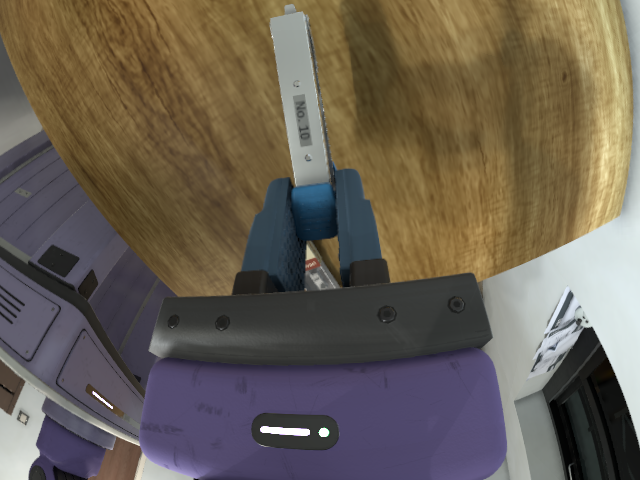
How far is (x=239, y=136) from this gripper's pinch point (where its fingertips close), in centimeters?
10.5

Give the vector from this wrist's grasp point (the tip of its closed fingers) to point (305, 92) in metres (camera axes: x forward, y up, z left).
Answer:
(-0.033, 0.042, 0.006)

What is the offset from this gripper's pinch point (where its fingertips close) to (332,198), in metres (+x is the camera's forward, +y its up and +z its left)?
(-0.023, -0.001, -0.005)

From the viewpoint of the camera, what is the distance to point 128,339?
2.171 feet

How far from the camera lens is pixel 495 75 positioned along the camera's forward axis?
0.471 ft

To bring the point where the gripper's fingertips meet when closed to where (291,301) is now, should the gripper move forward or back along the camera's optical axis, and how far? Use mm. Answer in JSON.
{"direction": "back", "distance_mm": 62}

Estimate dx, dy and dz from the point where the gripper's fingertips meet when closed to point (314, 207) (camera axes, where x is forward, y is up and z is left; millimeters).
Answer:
(-21, -4, 2)

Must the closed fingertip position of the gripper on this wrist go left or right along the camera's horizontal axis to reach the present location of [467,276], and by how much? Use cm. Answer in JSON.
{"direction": "right", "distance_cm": 3.9}

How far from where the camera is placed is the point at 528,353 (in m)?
0.70

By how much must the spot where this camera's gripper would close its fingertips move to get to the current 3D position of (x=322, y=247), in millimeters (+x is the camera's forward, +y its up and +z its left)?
(122, -25, -2)

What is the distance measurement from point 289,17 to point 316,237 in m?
0.10

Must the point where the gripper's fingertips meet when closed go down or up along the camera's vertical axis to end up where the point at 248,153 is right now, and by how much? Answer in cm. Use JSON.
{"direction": "up", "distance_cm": 5.0}

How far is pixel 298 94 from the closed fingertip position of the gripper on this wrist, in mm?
53

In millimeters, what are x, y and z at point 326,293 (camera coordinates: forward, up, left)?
(68, -14, -2)

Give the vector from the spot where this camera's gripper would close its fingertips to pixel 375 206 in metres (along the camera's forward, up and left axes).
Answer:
(0.092, 0.011, -0.047)

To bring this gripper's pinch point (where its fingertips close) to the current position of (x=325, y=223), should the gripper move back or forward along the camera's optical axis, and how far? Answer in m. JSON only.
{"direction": "back", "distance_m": 0.019}

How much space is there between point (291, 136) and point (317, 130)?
1.1cm

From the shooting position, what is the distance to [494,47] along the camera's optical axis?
0.428ft

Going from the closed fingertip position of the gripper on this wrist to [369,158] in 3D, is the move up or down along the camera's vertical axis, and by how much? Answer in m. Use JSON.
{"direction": "up", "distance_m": 0.044}
